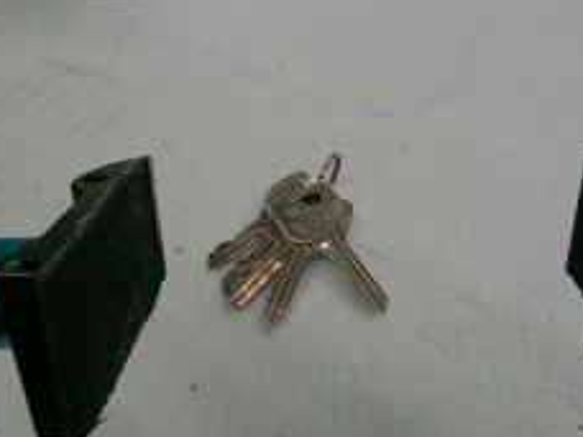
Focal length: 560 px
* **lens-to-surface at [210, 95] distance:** 25 cm
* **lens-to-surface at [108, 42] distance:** 28 cm
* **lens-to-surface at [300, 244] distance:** 18 cm
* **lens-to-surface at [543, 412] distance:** 14 cm
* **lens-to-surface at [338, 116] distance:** 23 cm
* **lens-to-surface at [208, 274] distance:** 18 cm
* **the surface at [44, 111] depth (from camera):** 25 cm
